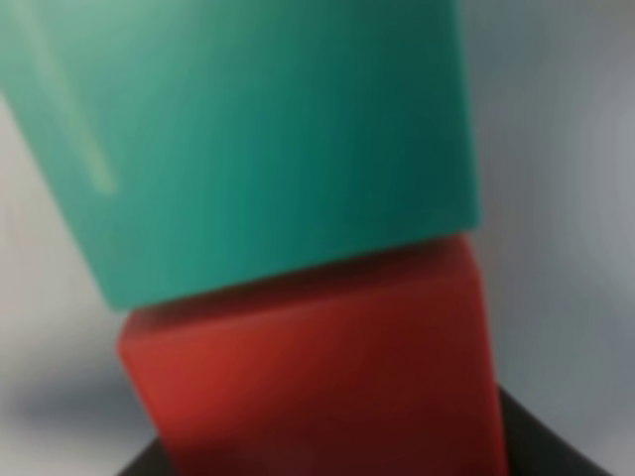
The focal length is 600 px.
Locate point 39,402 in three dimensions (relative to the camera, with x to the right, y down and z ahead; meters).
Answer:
(-0.056, 0.032, 0.122)

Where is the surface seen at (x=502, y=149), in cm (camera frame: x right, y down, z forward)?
(3.2, -1.6, 10.4)

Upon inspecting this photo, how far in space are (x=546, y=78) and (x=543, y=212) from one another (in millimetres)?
25

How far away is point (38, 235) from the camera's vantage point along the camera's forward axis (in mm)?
105

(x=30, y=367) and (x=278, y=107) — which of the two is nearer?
(x=278, y=107)

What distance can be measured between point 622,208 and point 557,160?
1.7 centimetres

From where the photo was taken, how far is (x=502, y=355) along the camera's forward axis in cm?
12.7

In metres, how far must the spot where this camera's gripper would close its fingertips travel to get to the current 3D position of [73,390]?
0.053

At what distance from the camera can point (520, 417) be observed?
113 mm

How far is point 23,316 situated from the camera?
0.366ft

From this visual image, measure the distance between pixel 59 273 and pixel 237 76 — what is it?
0.184ft

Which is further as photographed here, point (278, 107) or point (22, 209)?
point (22, 209)

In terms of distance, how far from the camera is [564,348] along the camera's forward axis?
12.6 cm

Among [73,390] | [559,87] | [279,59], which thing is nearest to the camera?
[279,59]

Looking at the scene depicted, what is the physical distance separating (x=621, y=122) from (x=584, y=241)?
0.075ft

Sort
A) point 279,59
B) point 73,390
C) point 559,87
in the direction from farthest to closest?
point 73,390, point 559,87, point 279,59

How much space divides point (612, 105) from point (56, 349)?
11.0cm

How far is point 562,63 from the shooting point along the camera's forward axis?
9.8 cm

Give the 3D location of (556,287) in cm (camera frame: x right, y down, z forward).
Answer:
(4.7, 0.9, 11.8)

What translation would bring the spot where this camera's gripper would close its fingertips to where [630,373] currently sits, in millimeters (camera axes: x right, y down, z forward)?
(63, -2, 10)

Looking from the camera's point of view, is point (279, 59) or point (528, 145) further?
point (528, 145)

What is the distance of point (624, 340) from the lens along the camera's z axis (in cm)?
12.5

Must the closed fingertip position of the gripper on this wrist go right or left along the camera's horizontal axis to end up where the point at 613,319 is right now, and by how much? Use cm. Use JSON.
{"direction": "right", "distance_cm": 5.6}

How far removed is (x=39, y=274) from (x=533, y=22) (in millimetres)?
94

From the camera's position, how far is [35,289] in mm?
109

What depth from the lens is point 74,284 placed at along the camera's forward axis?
111 millimetres
